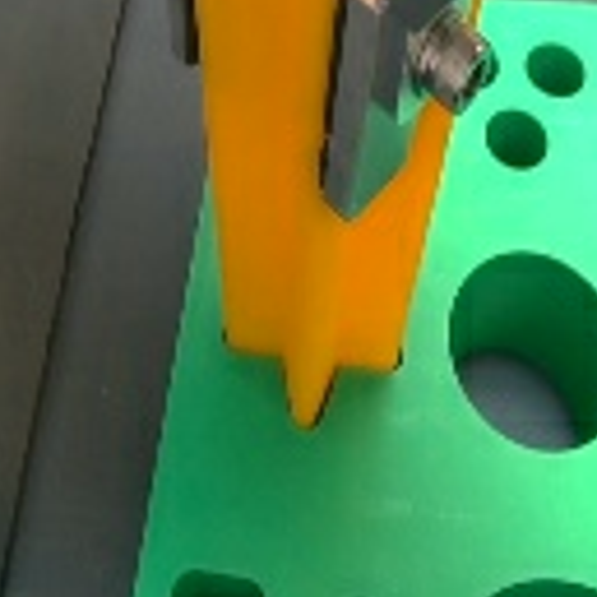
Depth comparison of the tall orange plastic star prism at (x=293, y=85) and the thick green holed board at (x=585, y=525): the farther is the thick green holed board.
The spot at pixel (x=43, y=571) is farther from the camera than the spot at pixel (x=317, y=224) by 8 cm.
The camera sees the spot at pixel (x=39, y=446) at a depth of 28 cm.
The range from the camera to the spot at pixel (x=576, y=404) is 27 cm.
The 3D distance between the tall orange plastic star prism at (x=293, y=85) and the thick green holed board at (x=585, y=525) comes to 13 cm.
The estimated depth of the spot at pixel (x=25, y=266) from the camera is 29 cm.
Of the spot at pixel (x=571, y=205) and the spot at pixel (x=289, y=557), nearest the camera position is the spot at pixel (x=289, y=557).
